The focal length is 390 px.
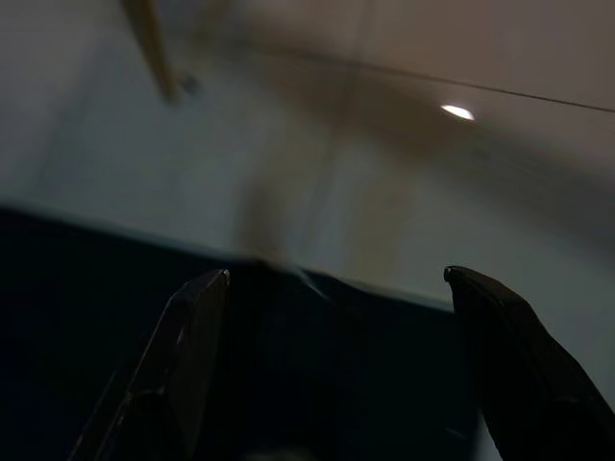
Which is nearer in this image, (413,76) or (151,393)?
(151,393)

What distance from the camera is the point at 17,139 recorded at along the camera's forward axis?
90.6cm

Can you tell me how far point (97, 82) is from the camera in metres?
0.913

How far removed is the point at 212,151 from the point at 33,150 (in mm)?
424

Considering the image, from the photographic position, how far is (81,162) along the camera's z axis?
0.862m

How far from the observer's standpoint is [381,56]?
2.798ft

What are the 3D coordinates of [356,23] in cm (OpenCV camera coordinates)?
(11.0, -45.7, 87.7)

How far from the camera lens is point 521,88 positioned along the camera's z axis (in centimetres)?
81.5

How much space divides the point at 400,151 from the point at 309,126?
0.648ft

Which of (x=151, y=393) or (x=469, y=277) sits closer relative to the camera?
(x=151, y=393)

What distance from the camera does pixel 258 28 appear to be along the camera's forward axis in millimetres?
903

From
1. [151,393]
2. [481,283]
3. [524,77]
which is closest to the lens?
[151,393]

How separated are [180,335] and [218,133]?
0.812 meters

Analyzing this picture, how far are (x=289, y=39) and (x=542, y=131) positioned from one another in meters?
0.581

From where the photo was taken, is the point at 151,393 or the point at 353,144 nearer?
the point at 151,393

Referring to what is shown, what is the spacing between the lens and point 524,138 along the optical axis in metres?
0.803

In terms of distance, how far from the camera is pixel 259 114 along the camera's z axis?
84.7 centimetres

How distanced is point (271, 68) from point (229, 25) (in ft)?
0.537

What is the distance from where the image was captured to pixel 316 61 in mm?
866

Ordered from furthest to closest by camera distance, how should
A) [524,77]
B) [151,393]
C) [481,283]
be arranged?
1. [524,77]
2. [481,283]
3. [151,393]

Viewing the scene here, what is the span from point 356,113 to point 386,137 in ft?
0.280

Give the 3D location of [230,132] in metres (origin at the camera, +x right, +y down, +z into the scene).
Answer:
(-0.167, -0.202, 0.842)

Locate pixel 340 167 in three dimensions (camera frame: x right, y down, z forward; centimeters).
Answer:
(6.9, -12.0, 80.6)
